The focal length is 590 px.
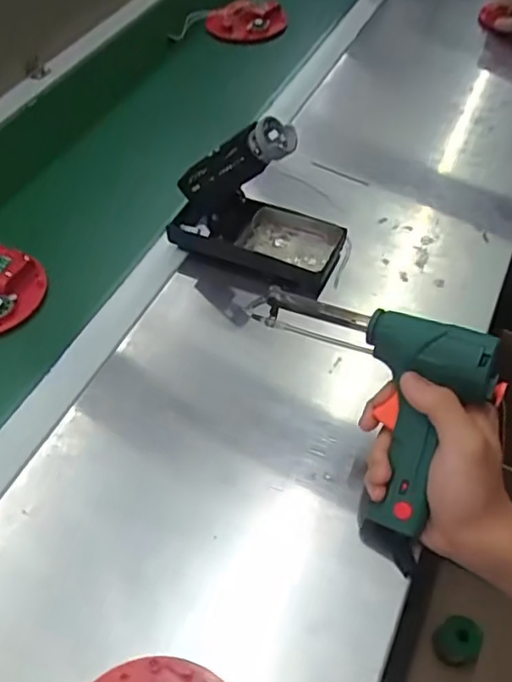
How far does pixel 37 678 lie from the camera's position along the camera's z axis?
0.36 m

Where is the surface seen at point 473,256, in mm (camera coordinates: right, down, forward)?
(226, -85, 641)

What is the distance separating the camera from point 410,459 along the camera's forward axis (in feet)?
1.30

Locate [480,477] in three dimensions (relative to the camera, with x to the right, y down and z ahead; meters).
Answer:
(0.140, 0.086, 0.369)

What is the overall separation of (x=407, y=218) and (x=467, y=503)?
381 mm

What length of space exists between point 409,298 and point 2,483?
1.351ft

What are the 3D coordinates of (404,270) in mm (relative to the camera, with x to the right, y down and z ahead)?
(149, -69, 618)

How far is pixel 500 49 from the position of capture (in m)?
1.00

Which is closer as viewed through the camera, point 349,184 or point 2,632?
point 2,632

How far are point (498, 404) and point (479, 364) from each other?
1.36 inches

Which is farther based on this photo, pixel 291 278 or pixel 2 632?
pixel 291 278

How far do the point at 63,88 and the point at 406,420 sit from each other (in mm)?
1175

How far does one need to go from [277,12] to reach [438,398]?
3.078ft

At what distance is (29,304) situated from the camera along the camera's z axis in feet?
1.91

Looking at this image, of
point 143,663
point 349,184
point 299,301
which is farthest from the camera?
point 349,184

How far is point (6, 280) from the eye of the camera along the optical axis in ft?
1.93

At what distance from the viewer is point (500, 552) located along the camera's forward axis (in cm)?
37.6

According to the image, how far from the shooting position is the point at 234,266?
24.14 inches

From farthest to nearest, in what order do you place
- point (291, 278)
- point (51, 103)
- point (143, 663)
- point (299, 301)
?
point (51, 103)
point (291, 278)
point (299, 301)
point (143, 663)

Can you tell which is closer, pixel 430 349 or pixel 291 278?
pixel 430 349

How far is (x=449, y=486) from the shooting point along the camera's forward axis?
36.9 cm

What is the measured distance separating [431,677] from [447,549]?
792mm

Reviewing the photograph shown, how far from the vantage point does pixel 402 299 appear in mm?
592
